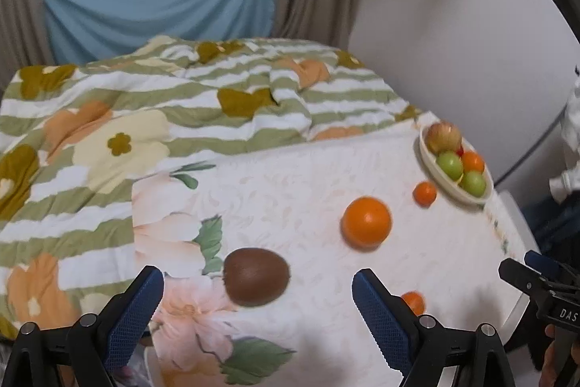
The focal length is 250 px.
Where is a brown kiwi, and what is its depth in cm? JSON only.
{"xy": [256, 281], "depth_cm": 20.6}
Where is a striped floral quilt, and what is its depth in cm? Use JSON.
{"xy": [121, 125], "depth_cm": 56.0}
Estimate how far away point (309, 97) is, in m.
0.795
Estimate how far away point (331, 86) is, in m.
0.850
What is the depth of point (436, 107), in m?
0.832
